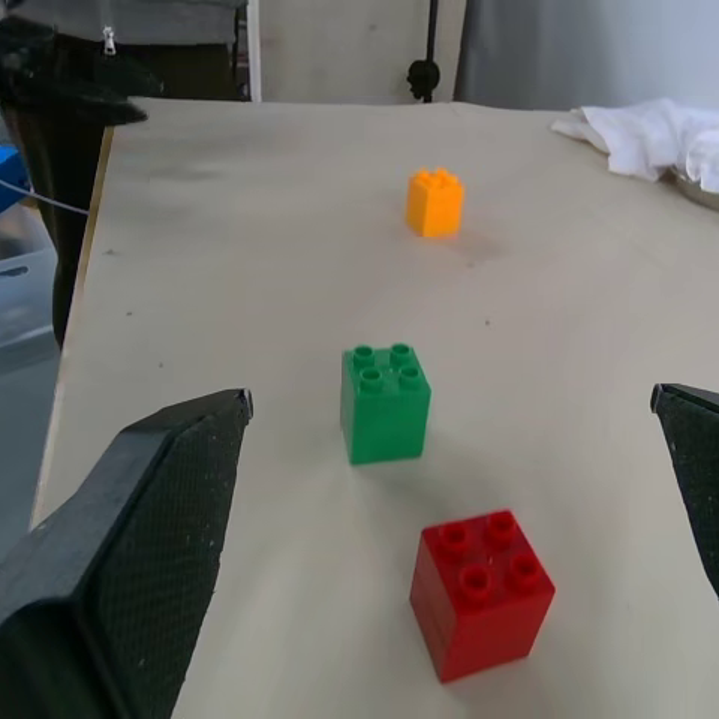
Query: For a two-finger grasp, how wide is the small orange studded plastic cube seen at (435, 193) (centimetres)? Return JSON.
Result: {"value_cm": 4.2}
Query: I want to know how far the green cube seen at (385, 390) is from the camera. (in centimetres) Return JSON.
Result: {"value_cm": 23.2}
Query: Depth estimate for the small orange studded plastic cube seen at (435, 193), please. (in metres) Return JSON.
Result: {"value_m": 0.429}
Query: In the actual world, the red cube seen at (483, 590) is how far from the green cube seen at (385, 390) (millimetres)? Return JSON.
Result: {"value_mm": 95}
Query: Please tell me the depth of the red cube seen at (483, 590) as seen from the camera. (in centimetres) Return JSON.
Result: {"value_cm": 15.8}
